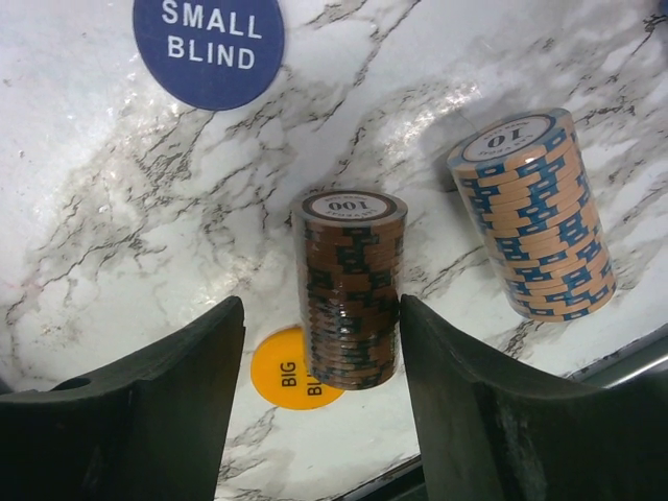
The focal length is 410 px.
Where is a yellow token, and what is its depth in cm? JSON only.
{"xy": [282, 378], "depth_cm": 19.8}
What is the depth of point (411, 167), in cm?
15.8
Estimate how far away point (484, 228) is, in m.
0.141
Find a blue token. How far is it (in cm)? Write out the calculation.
Location: (212, 51)
Edges: (141, 55), (282, 55)
Apparent span = 282 − 141 = 141 px
Physical span ≈ 4.7 cm
Distance = focal length × physical span ÷ apparent span = 410 × 4.7 ÷ 141 = 13.7 cm
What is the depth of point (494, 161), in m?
0.124
